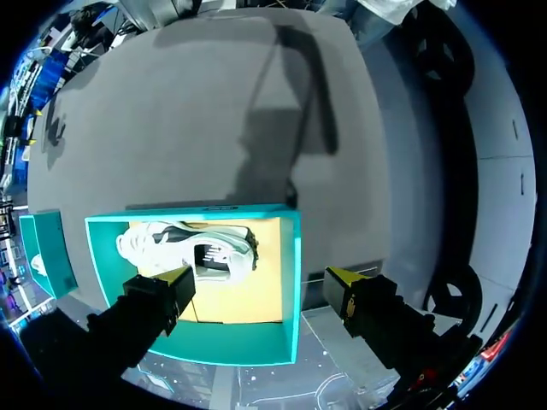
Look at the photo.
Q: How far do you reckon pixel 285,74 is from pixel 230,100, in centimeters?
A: Pixel 230,100 lies at a distance from pixel 285,74 of about 14.3 cm.
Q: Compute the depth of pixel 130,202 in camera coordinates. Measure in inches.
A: Seen from the camera, pixel 130,202 lies at a depth of 13.3 in.
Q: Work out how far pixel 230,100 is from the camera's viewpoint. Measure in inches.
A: The camera sees pixel 230,100 at a depth of 13.2 in.
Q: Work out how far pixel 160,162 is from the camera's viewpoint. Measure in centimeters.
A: Pixel 160,162 has a depth from the camera of 33.5 cm.
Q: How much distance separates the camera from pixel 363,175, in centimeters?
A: Pixel 363,175 has a depth from the camera of 36.7 cm.
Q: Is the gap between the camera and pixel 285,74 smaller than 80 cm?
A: yes
